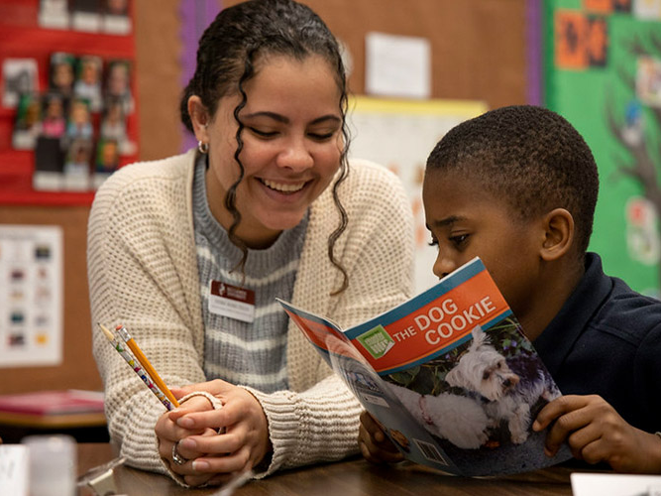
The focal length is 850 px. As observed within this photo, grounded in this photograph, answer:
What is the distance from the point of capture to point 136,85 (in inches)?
92.9

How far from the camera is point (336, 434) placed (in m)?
1.06

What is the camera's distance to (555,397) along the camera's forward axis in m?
0.84

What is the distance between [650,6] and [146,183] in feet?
7.79

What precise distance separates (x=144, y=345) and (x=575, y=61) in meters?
2.20

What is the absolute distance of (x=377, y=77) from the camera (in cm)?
266

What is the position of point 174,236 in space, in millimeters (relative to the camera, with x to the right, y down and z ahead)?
(-244, -18, 1329)

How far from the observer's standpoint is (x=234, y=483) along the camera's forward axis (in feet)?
2.41

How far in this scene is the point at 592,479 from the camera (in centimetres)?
71

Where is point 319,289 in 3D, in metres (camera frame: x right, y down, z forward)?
(-0.02, 0.07, 1.37)

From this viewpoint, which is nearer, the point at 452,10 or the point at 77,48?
the point at 77,48

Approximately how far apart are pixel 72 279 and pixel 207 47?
3.69ft

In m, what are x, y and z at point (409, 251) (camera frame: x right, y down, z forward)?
(0.13, 0.01, 1.41)

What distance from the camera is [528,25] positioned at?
2891 millimetres

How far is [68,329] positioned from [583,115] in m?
1.85

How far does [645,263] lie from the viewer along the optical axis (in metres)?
3.05

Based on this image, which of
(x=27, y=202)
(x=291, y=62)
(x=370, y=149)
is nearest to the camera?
(x=291, y=62)

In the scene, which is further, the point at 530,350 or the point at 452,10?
the point at 452,10

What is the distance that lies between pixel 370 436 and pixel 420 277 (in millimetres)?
1731

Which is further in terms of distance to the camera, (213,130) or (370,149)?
(370,149)

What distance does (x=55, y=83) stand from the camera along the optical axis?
7.42 ft

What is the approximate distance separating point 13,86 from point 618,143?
2.01 m

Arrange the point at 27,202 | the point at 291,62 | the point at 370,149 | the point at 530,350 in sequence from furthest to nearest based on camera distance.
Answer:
the point at 370,149 > the point at 27,202 > the point at 291,62 > the point at 530,350
